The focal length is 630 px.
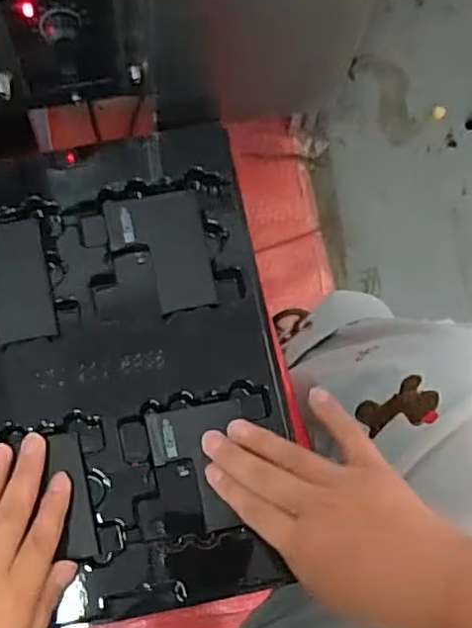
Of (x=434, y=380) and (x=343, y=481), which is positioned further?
(x=434, y=380)

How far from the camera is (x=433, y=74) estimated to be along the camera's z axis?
1309 millimetres

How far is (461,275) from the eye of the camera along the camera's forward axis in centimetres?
113.9

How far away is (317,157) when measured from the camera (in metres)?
1.192

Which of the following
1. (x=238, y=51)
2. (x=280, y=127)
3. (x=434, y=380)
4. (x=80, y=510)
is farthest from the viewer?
(x=280, y=127)

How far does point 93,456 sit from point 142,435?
0.107 ft

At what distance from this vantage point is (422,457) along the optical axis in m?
0.422

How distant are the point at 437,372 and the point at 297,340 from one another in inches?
8.45

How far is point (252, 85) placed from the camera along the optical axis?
0.598 m

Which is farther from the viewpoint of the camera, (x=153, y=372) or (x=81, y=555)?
(x=153, y=372)

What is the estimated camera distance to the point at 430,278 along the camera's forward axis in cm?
116.1

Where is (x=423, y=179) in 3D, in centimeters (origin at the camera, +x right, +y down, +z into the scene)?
(31.9, -21.5, 120.2)

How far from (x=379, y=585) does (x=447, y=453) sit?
0.486ft

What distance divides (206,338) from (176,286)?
40 mm

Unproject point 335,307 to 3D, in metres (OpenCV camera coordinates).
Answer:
(0.101, -0.001, 0.678)

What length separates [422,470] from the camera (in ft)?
1.377

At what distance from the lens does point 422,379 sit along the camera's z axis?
462 millimetres

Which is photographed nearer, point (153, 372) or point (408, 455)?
point (153, 372)

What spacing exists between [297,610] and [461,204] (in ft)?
2.956

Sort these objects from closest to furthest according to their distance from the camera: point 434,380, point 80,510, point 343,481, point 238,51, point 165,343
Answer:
point 343,481
point 80,510
point 165,343
point 434,380
point 238,51

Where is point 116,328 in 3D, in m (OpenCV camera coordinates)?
(-0.075, 0.012, 0.398)

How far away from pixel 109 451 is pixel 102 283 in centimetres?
10.8

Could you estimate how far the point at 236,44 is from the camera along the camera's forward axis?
584 millimetres
